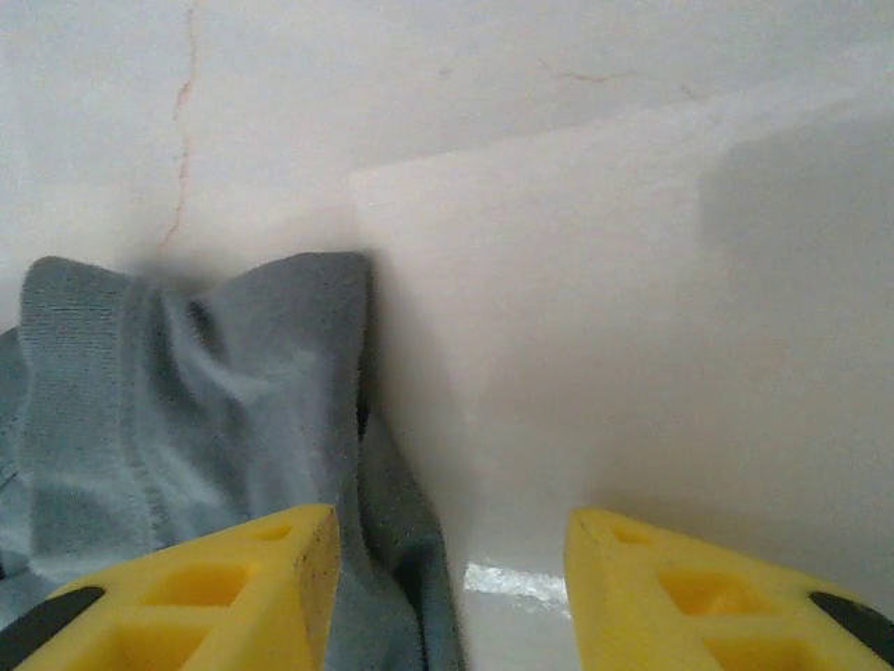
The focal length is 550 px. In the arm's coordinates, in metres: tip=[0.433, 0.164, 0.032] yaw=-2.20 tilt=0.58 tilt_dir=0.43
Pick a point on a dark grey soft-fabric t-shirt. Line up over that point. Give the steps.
Dark grey soft-fabric t-shirt: pixel (169, 418)
Going straight down, the gripper lands at: (487, 498)
Error right in the image: about -0.070 m
Error up in the image: about 0.008 m
Image right, in the arm's axes = (cos(yaw), sin(yaw)) = (cos(-2.20), sin(-2.20)) = (-0.589, -0.808)
Image up, in the arm's axes = (-sin(yaw), cos(yaw)) = (0.808, -0.589)
Move = error right * image right + error up * image up = -0.070 * (-0.589, -0.808) + 0.008 * (0.808, -0.589) = (0.048, 0.052) m
Target = tip + move = (0.433, 0.164) + (0.048, 0.052) = (0.481, 0.216) m
Length of the move = sqrt(0.048^2 + 0.052^2) = 0.071 m
Lined up already (within 0.02 m)? 0.071 >= 0.02, so no
